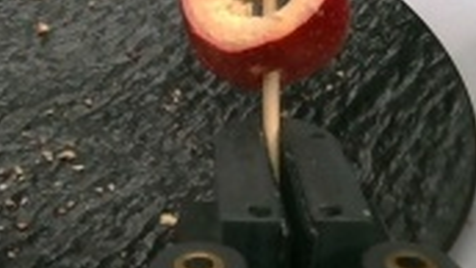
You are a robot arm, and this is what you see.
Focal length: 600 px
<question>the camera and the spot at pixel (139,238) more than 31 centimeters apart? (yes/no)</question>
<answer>No</answer>
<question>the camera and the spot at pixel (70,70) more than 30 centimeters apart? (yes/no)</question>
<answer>No</answer>
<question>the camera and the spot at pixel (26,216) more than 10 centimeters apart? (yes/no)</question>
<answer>Yes</answer>
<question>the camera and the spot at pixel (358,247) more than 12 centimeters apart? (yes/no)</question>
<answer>No</answer>
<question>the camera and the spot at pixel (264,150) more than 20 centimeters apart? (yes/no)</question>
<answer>No</answer>
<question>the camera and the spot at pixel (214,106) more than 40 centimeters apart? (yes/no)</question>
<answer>No</answer>
